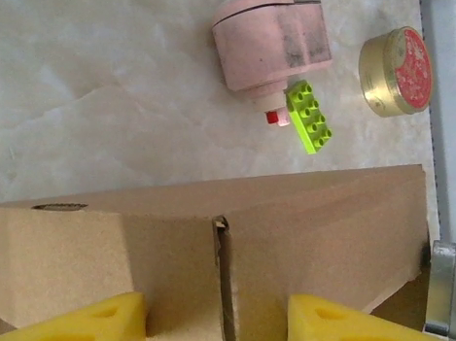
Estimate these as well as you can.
1. Keeping the pink cylinder at (273, 39) visible while masking the red lid, from which side of the image should a card slide in: right or left?
Right.
2. Which way, left or right in the image, would the green brick at (309, 117) be shoved if the red lid were pushed straight into it?
Left.
3. If someone looks at a mirrored copy of this photo, which side, left or right, should they search for the green brick at (309, 117)?
Left.
